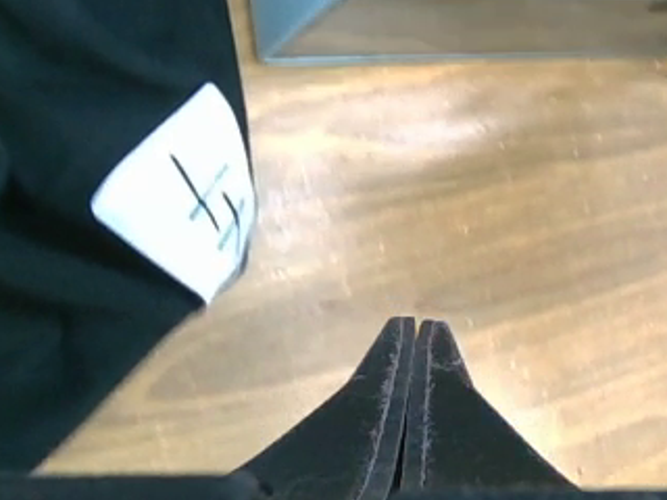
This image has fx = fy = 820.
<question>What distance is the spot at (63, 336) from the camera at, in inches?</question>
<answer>9.1</answer>
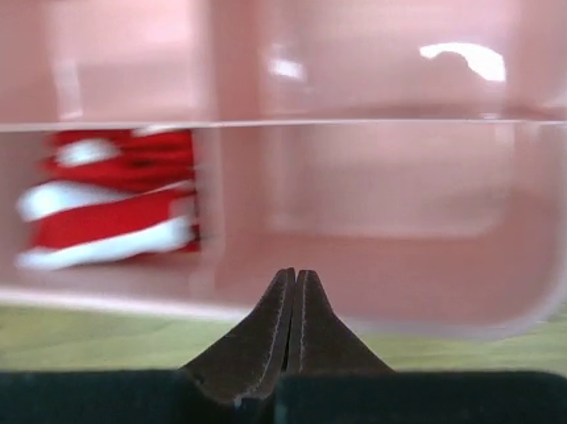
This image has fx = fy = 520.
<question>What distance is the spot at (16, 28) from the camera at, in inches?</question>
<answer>9.5</answer>
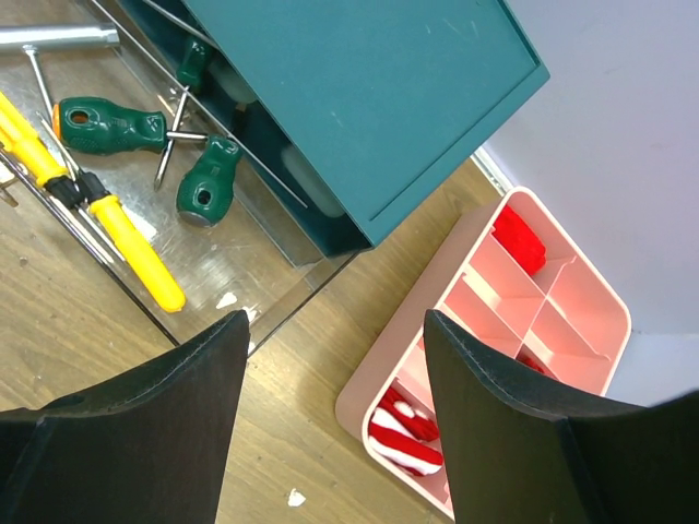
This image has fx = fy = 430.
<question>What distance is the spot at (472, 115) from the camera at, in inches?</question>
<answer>12.5</answer>
